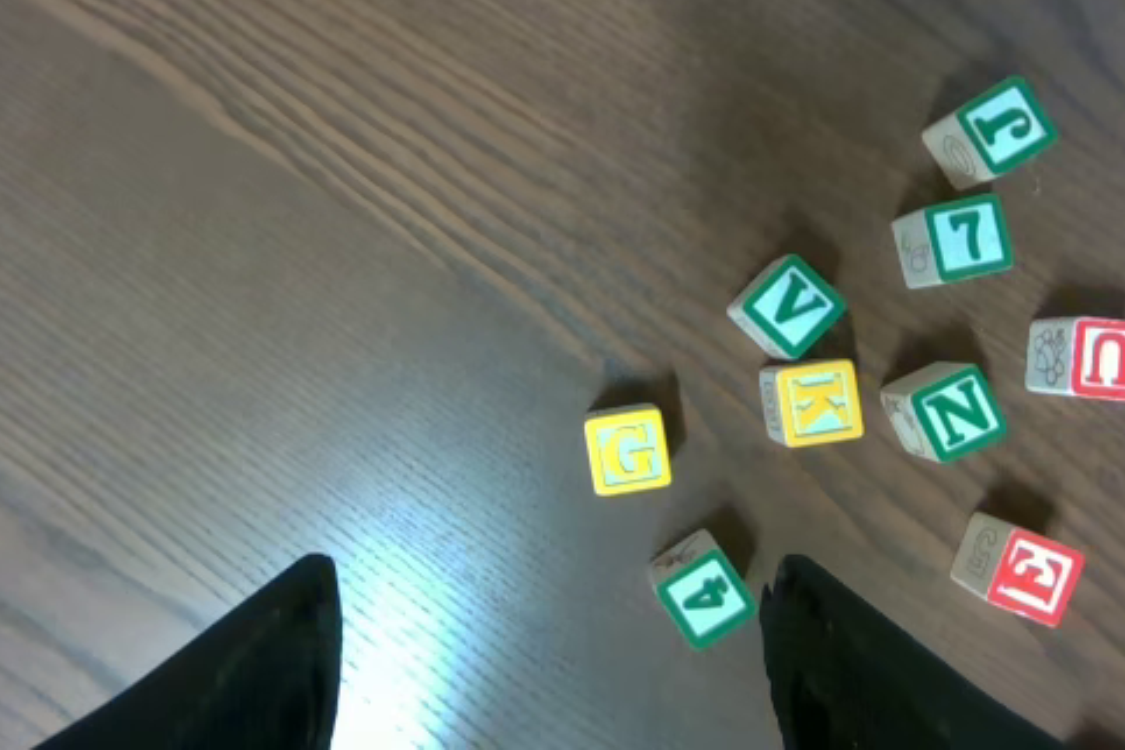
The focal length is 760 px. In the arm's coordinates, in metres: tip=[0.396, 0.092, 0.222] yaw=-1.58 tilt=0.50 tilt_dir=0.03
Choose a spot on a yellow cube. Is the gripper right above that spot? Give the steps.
Yellow cube: pixel (625, 432)
Going straight down, the gripper lands at: (553, 434)
Offset right in the picture ≈ 0.028 m
Offset up in the picture ≈ 0.004 m
Picture right, in the arm's axes = (cos(yaw), sin(yaw)) = (cos(-1.58), sin(-1.58)) = (-0.009, -1.000)
Picture up, in the arm's axes = (-sin(yaw), cos(yaw)) = (1.000, -0.009)
Move = offset right · picture right + offset up · picture up = 0.028 · (-0.009, -1.000) + 0.004 · (1.000, -0.009) = (0.004, -0.028) m
Goal = tip + move = (0.396, 0.092) + (0.004, -0.028) = (0.400, 0.064) m
Distance to move = √(0.004² + (-0.028)²) = 0.028 m
Lined up (within 0.02 m)? 0.028 ≥ 0.02, so no
